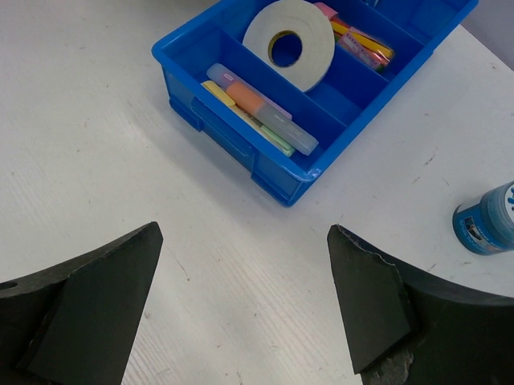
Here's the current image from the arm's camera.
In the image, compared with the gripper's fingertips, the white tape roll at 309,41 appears higher.
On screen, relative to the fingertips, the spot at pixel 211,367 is lower.
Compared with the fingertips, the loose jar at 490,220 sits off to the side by 23.8 cm right.
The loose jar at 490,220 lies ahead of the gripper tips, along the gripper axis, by 9.8 cm.
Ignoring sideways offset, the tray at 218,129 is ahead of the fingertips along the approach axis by 15.6 cm.
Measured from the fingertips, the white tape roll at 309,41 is 28.4 cm away.
